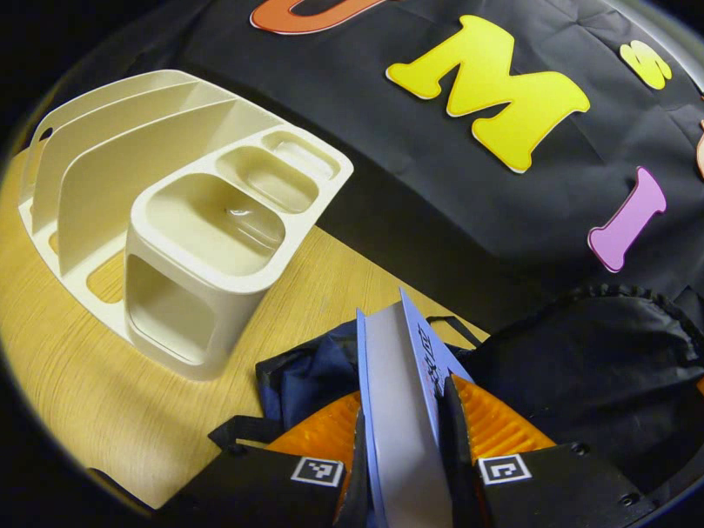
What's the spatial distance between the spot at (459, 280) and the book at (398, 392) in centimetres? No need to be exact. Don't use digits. Fifty-four centimetres.
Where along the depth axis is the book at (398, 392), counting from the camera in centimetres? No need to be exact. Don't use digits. Eleven centimetres.
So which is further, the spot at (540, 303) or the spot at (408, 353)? The spot at (540, 303).
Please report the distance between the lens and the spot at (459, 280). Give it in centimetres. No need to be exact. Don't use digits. Sixty centimetres.
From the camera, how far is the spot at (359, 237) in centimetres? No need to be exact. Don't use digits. Fifty-eight centimetres.
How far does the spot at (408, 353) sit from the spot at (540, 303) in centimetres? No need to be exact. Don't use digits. Sixty-five centimetres.
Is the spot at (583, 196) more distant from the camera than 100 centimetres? No.
